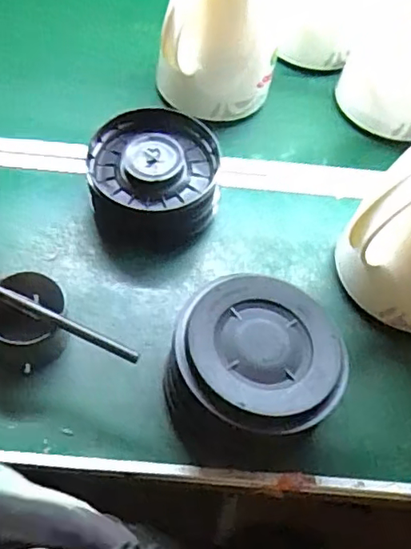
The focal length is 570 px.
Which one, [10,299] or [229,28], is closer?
[10,299]

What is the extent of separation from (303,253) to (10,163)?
0.333 m

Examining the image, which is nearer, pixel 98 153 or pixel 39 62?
pixel 98 153

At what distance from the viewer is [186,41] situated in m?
0.574

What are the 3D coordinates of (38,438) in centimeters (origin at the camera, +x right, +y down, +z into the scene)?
(-14.3, 13.9, 47.8)

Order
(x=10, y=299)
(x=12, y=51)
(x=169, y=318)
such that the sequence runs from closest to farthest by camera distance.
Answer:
(x=10, y=299), (x=169, y=318), (x=12, y=51)

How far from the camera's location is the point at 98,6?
69.8 centimetres

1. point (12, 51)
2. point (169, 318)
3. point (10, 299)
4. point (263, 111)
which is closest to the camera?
point (10, 299)

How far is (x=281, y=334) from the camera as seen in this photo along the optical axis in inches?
18.84

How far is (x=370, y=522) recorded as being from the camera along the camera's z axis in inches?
33.50

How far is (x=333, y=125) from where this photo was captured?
28.60 inches

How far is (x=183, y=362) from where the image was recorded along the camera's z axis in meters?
0.455

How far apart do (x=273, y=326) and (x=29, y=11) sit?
1.648 ft

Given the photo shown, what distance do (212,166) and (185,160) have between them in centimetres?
3.1

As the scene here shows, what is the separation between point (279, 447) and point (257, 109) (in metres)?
0.390

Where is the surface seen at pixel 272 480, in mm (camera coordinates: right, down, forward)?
(56, 175, 502)

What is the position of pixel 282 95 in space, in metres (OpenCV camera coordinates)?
(0.097, -0.228, 0.723)

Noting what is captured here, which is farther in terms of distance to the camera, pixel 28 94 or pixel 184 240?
pixel 28 94

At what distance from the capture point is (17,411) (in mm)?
488

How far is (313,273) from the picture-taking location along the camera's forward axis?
611 millimetres

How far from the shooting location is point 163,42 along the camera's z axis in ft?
1.868

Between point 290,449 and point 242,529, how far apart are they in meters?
0.424

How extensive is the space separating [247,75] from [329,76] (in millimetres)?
168
